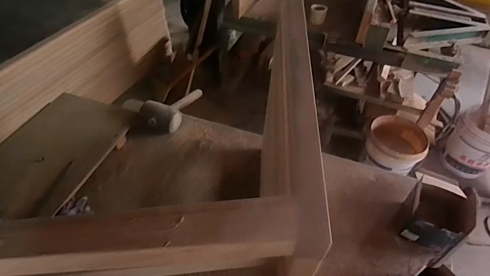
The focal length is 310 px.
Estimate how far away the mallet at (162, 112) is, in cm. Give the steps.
Endpoints: (122, 107), (202, 95)
True size ≈ 31.3 cm
Apparent size = √((202 - 122)² + (107 - 95)²) = 81 px
Distance = focal length · true size / apparent size = 310 · 31.3 / 81 = 119.8 cm
